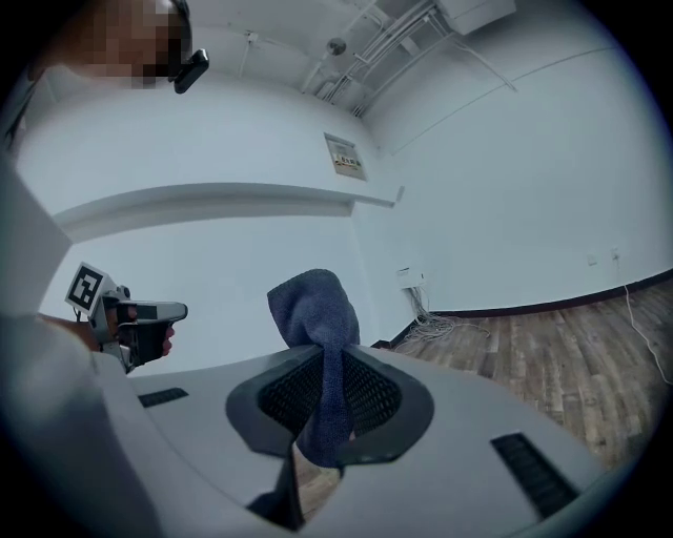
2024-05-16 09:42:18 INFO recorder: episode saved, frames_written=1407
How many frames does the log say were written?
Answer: The log says 1407 frames were written.
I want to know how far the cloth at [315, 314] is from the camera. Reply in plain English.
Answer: The range from the camera to the cloth at [315, 314] is 0.10 metres.
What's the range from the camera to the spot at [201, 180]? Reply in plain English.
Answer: The spot at [201, 180] has a depth from the camera of 0.70 metres.
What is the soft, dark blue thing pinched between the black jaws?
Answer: A cloth or small towel
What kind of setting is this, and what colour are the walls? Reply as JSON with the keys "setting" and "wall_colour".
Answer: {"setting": "indoor room", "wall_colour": "white"}
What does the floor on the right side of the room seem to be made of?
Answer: Wood or wood-look planks
